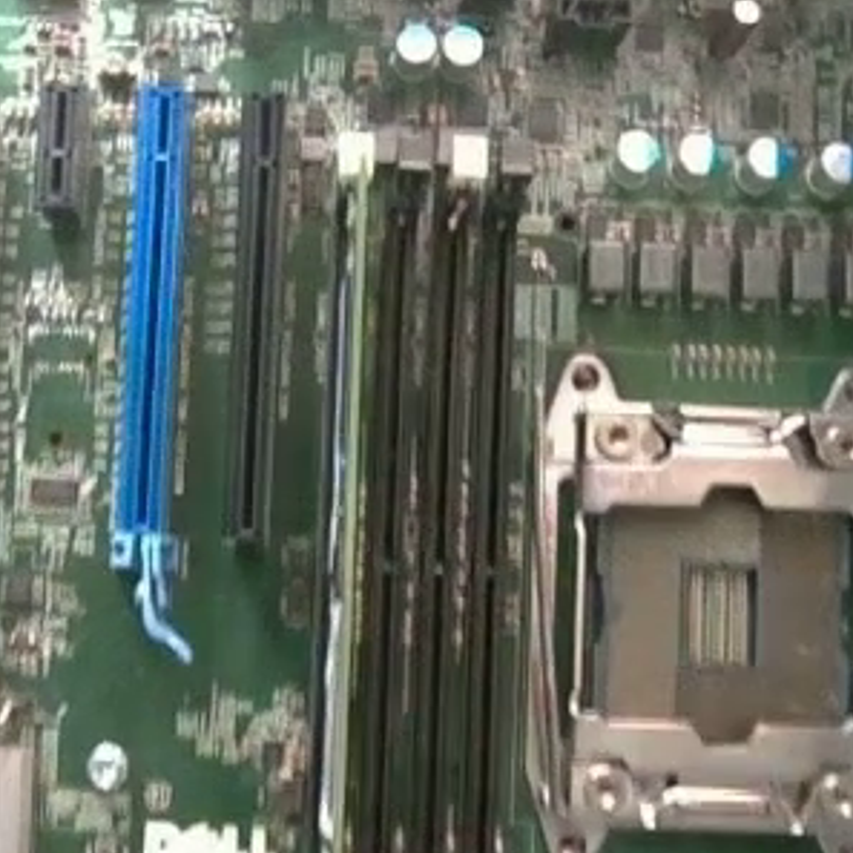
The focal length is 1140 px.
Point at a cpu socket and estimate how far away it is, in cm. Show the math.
Pixel: (725, 613)
Edges: (713, 831), (731, 409)
Span in the image = √((731 - 713)² + (831 - 409)²) = 422 px
Real span ≈ 8.4 cm
Depth = focal length · real span / span in the image = 1140 · 8.4 / 422 = 22.7 cm
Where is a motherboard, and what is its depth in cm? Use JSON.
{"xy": [449, 435], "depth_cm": 22.8}
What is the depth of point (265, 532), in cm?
22.6
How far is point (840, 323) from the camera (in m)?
0.232
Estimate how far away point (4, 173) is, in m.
0.235
